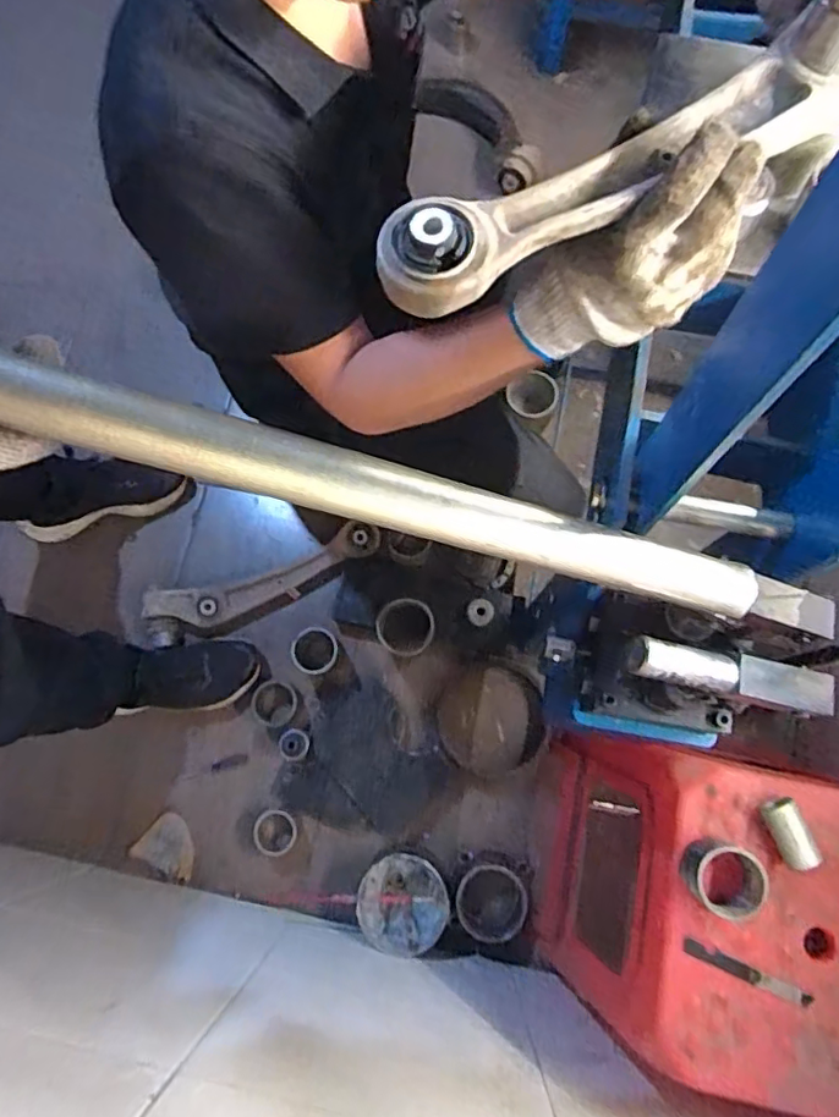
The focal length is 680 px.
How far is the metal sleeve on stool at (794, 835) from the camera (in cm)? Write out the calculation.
Edge pixels: (772, 799), (808, 872)
Physical size across the view ≈ 7.3 cm
Size in the image = √((808 − 772)² + (872 − 799)²) = 81 px
Depth = focal length × physical size / size in the image = 680 × 7.3 / 81 = 61.3 cm
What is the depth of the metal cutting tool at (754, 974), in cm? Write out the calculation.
Edge pixels: (682, 943), (812, 1005)
Physical size across the view ≈ 12.7 cm
Size in the image = √((812 − 682)² + (1005 − 943)²) = 144 px
Depth = focal length × physical size / size in the image = 680 × 12.7 / 144 = 60.0 cm
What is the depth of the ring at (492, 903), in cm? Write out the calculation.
Edge pixels: (491, 862), (491, 945)
Physical size across the view ≈ 11.8 cm
Size in the image = 945 − 862 = 83 px
Depth = focal length × physical size / size in the image = 680 × 11.8 / 83 = 96.7 cm
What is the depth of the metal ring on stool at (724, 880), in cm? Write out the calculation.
Edge pixels: (682, 878), (768, 878)
Physical size across the view ≈ 7.6 cm
Size in the image = 768 − 682 = 86 px
Depth = focal length × physical size / size in the image = 680 × 7.6 / 86 = 60.1 cm
